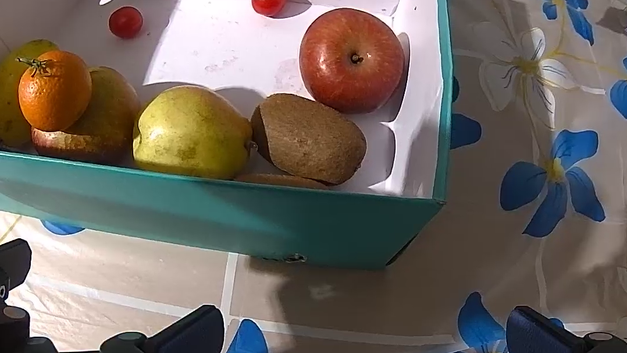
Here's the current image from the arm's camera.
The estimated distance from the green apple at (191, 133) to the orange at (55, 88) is 7.5cm.
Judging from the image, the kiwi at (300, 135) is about 6.8cm long.
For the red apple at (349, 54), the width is 6.4cm.
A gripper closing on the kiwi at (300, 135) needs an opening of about 4.3cm.
